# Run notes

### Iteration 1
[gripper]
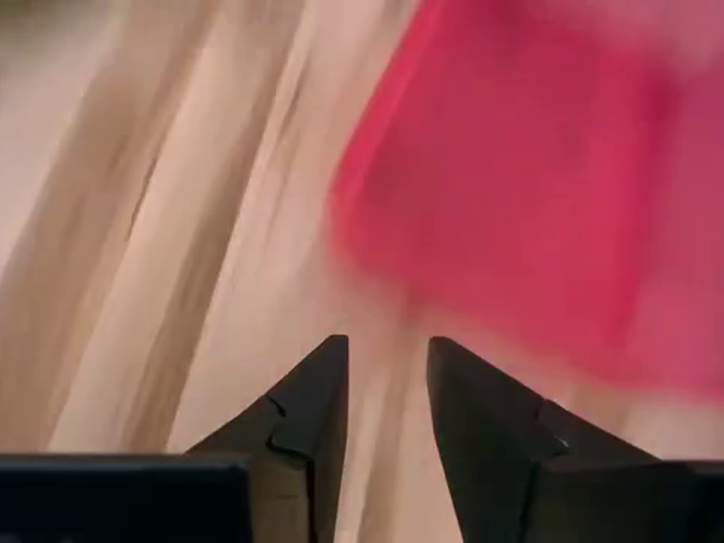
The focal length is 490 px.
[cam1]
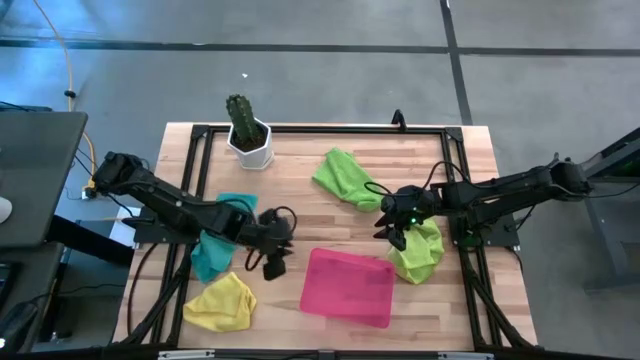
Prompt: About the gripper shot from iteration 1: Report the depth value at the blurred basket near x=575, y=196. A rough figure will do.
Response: 10 inches.


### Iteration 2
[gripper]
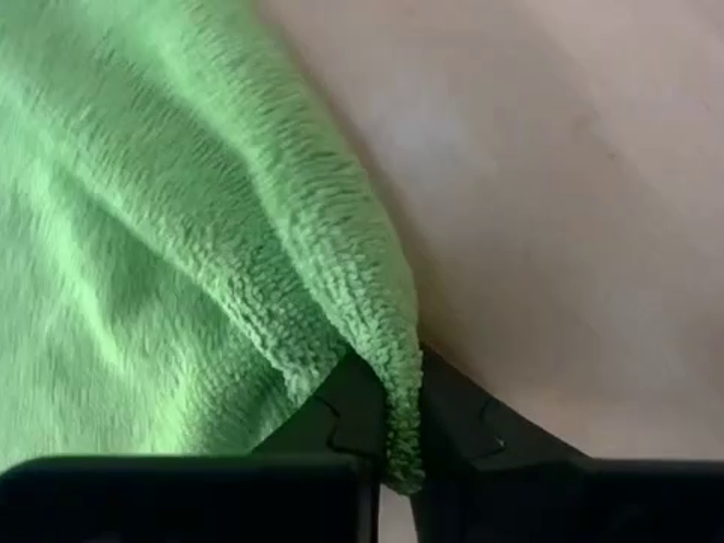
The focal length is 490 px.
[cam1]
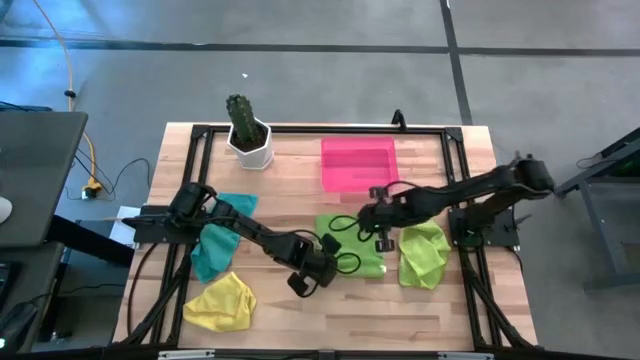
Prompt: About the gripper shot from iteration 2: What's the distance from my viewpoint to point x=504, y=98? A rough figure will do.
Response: 3 inches.

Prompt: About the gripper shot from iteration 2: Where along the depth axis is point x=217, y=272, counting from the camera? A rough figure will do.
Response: 4 inches.

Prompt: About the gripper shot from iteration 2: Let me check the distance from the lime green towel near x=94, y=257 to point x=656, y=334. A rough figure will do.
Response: 5 inches.

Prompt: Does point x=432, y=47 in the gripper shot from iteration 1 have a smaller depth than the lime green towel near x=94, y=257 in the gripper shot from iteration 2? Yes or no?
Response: No.

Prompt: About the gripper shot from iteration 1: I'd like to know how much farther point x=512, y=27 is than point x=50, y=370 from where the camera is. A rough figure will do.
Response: 4 inches.

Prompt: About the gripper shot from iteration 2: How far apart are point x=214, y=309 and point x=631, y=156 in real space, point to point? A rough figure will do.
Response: 3 inches.

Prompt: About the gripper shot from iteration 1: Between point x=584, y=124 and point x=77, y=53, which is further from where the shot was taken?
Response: Point x=584, y=124.

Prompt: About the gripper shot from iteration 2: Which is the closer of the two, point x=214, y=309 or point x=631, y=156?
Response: Point x=631, y=156.

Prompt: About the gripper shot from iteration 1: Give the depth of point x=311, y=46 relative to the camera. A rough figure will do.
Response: 10 inches.

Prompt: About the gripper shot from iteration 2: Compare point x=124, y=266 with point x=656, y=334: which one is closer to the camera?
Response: Point x=656, y=334.

